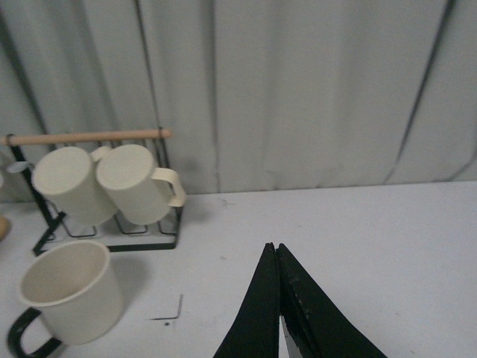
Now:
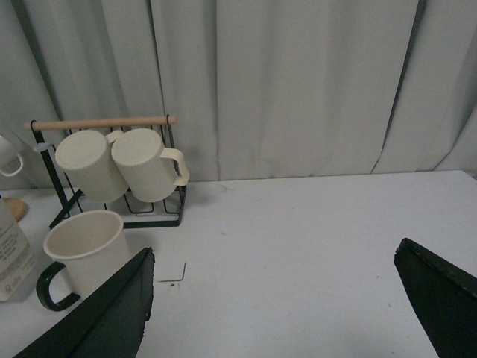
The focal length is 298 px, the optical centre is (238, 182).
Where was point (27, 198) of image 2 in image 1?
[11, 214]
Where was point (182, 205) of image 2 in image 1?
[178, 223]
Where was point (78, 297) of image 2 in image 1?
[58, 343]
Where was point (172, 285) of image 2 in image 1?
[167, 324]
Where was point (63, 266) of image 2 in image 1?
[39, 313]
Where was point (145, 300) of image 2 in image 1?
on the gripper
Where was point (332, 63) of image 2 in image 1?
[346, 66]
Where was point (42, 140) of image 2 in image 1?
[21, 156]
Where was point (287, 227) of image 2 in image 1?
[294, 250]
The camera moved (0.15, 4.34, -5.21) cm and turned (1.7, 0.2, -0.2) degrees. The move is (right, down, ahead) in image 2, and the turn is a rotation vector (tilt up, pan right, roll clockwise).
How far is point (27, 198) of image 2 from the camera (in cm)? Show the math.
In image 1: (11, 214)
Lens distortion: small
Without the rotation = (11, 214) rotated by (-1.7, -0.2, 0.2) degrees = (8, 222)
Disparity in y = 222 - 198 = 24 px
Pixels from centre = 222 - 182 = 40 px
Depth = (focal length * move down - pixels from centre * move ahead) / disparity = (298 * 4.34 - 40 * (-5.21)) / 24 = (1293.32 - (-208.4)) / 24 = 1501.72 / 24 = 62.6 cm
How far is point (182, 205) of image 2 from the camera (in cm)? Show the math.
In image 1: (178, 223)
Lens distortion: small
Without the rotation = (178, 223) rotated by (-1.7, -0.2, 0.2) degrees = (176, 232)
Disparity in y = 232 - 205 = 27 px
Pixels from centre = 232 - 182 = 50 px
Depth = (focal length * move down - pixels from centre * move ahead) / disparity = (298 * 4.34 - 50 * (-5.21)) / 27 = (1293.32 - (-260.5)) / 27 = 1553.82 / 27 = 57.5 cm
